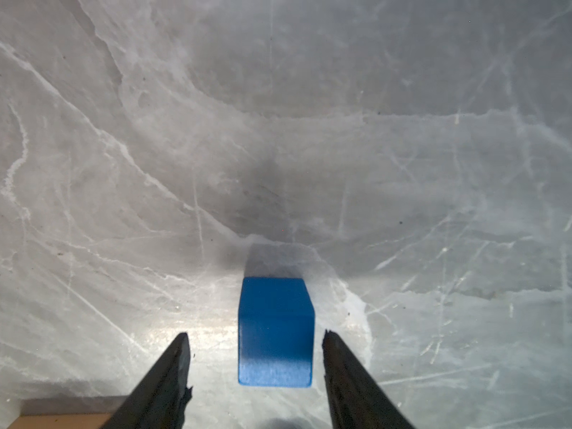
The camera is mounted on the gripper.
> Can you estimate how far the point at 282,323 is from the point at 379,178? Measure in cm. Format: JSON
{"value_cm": 7.3}
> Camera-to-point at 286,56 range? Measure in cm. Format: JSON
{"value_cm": 10.2}
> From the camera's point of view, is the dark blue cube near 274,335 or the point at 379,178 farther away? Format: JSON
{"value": "point at 379,178"}
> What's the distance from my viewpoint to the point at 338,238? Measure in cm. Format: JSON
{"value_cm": 11.9}
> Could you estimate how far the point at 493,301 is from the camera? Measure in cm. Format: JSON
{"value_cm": 13.3}
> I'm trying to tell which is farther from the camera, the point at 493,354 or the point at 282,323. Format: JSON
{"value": "point at 493,354"}
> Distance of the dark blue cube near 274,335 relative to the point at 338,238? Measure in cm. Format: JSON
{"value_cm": 5.1}
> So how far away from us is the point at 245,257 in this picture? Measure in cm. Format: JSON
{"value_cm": 11.7}
